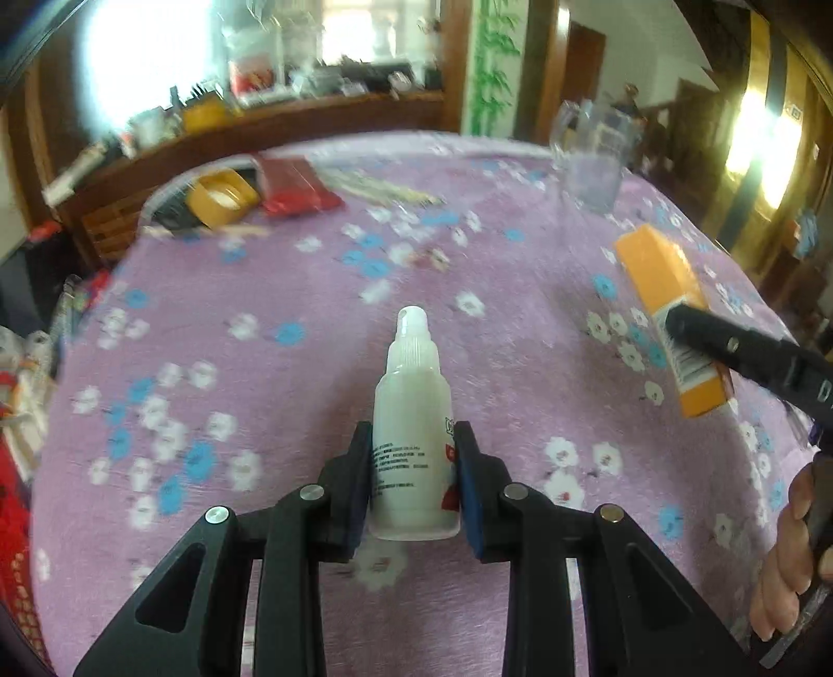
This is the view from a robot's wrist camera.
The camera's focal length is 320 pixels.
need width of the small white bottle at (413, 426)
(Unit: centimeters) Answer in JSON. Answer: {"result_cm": 2.8}
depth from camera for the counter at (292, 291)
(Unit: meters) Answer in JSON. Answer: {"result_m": 0.221}
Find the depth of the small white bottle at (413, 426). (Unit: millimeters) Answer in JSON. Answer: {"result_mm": 102}
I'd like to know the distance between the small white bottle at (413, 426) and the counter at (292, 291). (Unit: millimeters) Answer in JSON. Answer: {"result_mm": 164}
